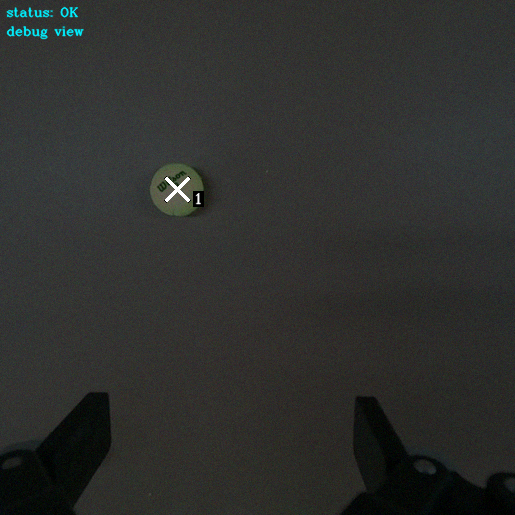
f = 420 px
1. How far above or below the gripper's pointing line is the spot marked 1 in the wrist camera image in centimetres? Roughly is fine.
up 12 cm
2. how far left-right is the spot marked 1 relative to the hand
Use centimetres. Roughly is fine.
left 9 cm
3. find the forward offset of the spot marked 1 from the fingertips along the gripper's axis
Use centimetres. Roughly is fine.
36 cm
